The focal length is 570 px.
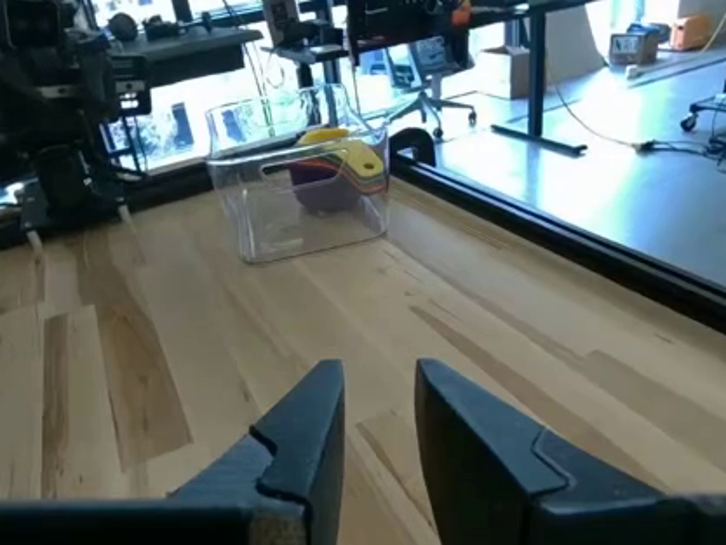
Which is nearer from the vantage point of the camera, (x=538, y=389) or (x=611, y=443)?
(x=611, y=443)

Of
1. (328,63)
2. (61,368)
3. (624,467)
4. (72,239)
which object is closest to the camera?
(624,467)

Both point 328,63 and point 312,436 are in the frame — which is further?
point 328,63

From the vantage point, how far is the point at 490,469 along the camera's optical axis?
0.071m

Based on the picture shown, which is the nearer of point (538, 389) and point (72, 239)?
point (538, 389)

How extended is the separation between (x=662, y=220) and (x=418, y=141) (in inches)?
76.47

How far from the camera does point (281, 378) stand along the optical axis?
1.246ft

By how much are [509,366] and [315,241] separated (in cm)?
24.7

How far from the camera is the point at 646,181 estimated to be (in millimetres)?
2653

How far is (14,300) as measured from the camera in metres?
0.531

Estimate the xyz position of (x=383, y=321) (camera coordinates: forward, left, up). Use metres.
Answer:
(0.428, -0.015, -0.037)

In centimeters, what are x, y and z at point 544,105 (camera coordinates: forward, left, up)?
(372.5, -115.6, 107.1)

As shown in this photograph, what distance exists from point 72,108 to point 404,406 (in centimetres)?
40.1

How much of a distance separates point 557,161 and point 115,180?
106.92 inches

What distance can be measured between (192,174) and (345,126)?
229 mm

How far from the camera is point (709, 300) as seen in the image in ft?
1.240

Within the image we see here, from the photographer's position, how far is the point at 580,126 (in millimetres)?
3441

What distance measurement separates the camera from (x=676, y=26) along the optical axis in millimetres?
4471

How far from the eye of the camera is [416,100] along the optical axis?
12.603 feet

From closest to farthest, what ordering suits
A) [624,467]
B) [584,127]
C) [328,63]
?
[624,467] → [328,63] → [584,127]

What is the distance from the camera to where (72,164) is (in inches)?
25.45

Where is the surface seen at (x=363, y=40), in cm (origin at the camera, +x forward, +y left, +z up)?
(231.6, 0.3, 93.7)

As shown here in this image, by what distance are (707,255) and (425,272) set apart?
1.932m
